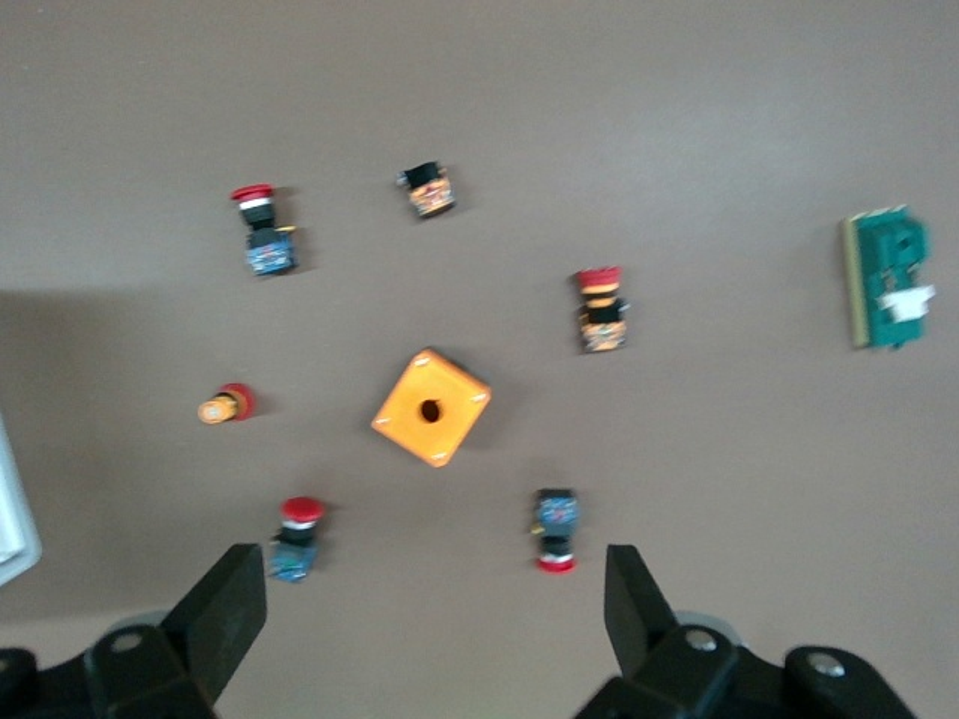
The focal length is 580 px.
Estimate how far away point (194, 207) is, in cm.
54.5
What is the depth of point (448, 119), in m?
0.53
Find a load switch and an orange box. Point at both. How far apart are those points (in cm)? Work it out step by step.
Load switch: at (887, 277), depth ≈ 50.4 cm
Orange box: at (432, 408), depth ≈ 51.6 cm
Difference across the image ≈ 41.6 cm
Depth difference = 51.6 − 50.4 = 1.2 cm
Distance = √(difference across the image² + depth difference²) = √(41.6² + 1.2²) = 41.6 cm
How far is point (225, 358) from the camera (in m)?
0.57
